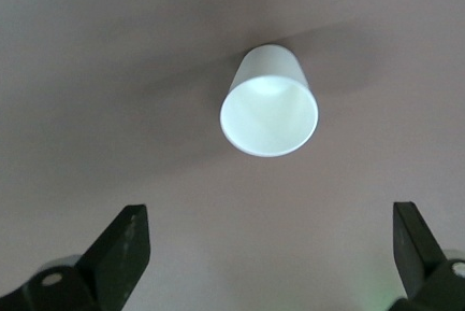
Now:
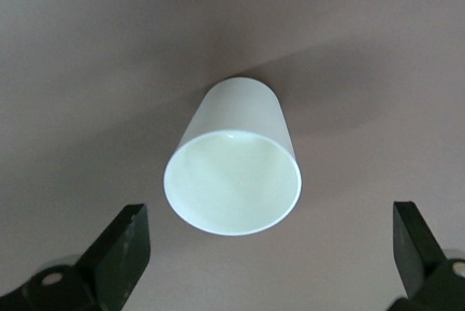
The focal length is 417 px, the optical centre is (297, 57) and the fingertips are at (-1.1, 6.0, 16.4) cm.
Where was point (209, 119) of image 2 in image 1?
[255, 69]
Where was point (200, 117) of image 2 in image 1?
[247, 69]
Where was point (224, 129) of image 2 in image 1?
[269, 75]
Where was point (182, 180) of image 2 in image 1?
[230, 113]
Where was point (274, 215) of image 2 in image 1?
[293, 143]
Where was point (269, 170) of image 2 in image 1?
[294, 110]
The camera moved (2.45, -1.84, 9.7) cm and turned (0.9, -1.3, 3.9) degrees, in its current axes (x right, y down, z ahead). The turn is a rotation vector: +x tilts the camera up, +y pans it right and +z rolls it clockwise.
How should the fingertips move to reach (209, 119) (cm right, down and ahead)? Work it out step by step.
In image 1: (255, 69)
Lens distortion: small
Corrected for the turn = (255, 69) rotated by (-0.9, 1.3, -3.9) degrees = (266, 78)
Disparity in x = 266 - 209 = 57 px
Pixels from centre = 266 - 297 = -31 px
Depth = (focal length × move right - pixels from centre × move ahead) / disparity = (417 × 2.45 - (-31) × 9.7) / 57 = (1021.65 - (-300.7)) / 57 = 1322.35 / 57 = 23.2 cm
Right of the camera = (x - centre x) × depth / focal length = (209 - 297) × 23.2 / 417 = -4.9 cm
Down from the camera = (y - centre y) × depth / focal length = (119 - 57) × 23.2 / 417 = 3.4 cm
From the fingertips = (right, down, depth) - fingertips = (-4.9, 3.4, 23.2) - (-1.1, 6.0, 16.4) = (-3.8, -2.6, 6.8) cm
Between the fingers? no
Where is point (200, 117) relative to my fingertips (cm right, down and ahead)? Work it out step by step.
In image 1: (247, 69)
Lens distortion: small
Corrected for the turn = (247, 69) rotated by (-0.9, 1.3, -3.9) degrees = (258, 79)
Disparity in x = 258 - 200 = 58 px
Pixels from centre = 258 - 297 = -39 px
Depth = (focal length × move right - pixels from centre × move ahead) / disparity = (417 × 2.45 - (-39) × 9.7) / 58 = (1021.65 - (-378.3)) / 58 = 1399.95 / 58 = 24.1 cm
Right of the camera = (x - centre x) × depth / focal length = (200 - 297) × 24.1 / 417 = -5.6 cm
Down from the camera = (y - centre y) × depth / focal length = (117 - 57) × 24.1 / 417 = 3.5 cm
From the fingertips = (right, down, depth) - fingertips = (-5.6, 3.5, 24.1) - (-1.1, 6.0, 16.4) = (-4.5, -2.5, 7.7) cm
Between the fingers? no
